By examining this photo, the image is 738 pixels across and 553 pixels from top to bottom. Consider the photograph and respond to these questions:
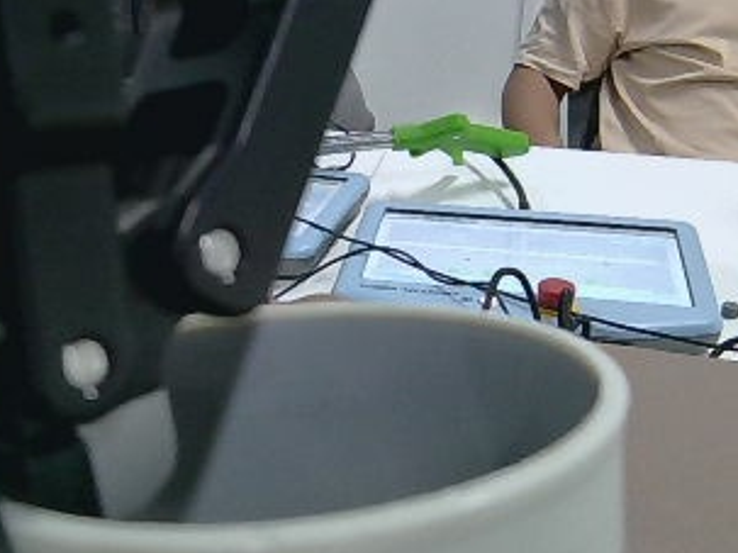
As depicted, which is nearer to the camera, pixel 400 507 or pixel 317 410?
pixel 400 507

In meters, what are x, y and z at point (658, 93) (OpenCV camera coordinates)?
(0.398, -0.254, 1.622)

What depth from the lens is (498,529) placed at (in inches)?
4.49

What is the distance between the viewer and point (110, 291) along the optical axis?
0.11 m

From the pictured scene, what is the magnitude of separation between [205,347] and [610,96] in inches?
62.75

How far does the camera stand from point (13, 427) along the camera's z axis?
0.11 metres

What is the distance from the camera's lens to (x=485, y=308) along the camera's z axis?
841 millimetres

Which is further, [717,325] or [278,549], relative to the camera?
[717,325]

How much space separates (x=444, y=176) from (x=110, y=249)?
1.12 metres

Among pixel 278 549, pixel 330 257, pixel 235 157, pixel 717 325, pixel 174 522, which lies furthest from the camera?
pixel 330 257

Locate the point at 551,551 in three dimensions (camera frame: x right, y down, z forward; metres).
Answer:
(0.019, 0.029, 0.119)

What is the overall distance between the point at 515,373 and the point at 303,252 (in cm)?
82.3

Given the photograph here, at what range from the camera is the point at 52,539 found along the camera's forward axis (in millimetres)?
105

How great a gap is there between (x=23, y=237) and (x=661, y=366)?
0.60 m

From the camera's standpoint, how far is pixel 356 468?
6.56 inches

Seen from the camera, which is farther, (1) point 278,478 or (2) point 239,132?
(1) point 278,478

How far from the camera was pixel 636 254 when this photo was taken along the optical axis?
1006 mm

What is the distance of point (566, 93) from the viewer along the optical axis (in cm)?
173.1

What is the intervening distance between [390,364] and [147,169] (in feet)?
0.18

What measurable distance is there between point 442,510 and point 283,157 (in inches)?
1.75

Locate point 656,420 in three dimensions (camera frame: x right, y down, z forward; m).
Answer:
(0.150, 0.076, 0.615)

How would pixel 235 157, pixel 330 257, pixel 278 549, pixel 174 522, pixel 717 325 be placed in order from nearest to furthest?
1. pixel 278 549
2. pixel 235 157
3. pixel 174 522
4. pixel 717 325
5. pixel 330 257

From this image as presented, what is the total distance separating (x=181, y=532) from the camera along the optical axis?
0.10 m
